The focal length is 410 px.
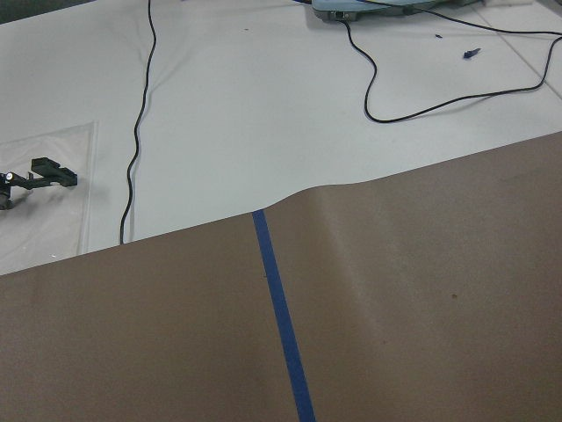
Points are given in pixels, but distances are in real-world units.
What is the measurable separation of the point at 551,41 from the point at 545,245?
1.459ft

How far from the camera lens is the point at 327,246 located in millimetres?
323

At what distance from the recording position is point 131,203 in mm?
509

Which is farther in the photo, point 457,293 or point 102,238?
point 102,238

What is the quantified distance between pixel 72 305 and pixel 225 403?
0.488 ft

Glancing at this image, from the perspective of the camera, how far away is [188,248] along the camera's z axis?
1.110 ft

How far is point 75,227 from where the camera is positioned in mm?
497

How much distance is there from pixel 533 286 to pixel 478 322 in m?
0.05

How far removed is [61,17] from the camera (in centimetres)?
80.4

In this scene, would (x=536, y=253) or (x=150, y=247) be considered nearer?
(x=536, y=253)

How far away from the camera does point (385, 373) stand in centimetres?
26.5

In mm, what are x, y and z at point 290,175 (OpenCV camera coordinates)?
(11, -47, 505)

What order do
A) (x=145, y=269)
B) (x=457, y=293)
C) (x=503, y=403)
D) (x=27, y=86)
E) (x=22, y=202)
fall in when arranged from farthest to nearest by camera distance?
(x=27, y=86), (x=22, y=202), (x=145, y=269), (x=457, y=293), (x=503, y=403)

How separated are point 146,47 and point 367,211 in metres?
0.56

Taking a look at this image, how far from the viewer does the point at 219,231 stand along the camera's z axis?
34.3 centimetres

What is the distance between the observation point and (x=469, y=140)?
0.50 meters

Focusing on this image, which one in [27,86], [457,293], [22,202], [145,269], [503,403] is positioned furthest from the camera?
[27,86]

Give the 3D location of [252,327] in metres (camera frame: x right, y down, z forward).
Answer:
(-0.021, 0.082, 0.294)

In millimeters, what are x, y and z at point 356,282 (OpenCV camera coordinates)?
(55, 51, 303)

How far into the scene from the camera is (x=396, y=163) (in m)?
0.50

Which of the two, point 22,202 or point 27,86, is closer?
point 22,202

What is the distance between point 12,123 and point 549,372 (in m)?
0.73

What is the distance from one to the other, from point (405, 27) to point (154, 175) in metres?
0.45
